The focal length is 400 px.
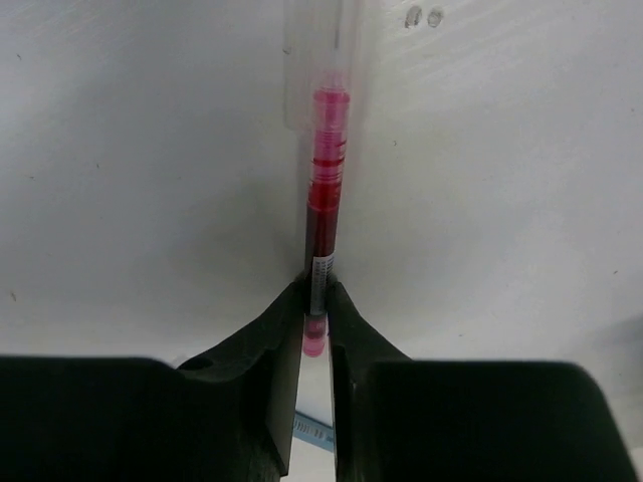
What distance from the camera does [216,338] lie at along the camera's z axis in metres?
0.165

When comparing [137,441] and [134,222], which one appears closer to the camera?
[137,441]

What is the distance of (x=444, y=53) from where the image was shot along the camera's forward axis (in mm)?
95

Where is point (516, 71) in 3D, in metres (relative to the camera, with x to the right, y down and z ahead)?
(0.047, -0.042, 0.099)

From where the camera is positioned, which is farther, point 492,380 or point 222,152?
point 222,152

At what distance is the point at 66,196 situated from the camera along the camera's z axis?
116 millimetres

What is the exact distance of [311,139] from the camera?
108 mm

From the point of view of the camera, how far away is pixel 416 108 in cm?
10.4

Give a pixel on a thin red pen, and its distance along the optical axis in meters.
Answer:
(323, 216), 0.119 meters

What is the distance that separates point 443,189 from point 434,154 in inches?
0.51

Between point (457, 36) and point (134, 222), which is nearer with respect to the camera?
point (457, 36)

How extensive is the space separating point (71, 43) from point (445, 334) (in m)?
0.162

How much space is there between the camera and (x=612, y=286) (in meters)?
0.156

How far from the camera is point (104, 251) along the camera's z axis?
0.131 meters

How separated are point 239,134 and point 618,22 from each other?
9.6cm

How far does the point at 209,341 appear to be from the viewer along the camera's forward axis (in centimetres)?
16.7

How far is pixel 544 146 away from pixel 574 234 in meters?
0.041

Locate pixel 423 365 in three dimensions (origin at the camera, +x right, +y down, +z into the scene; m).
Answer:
(0.008, 0.011, 0.033)
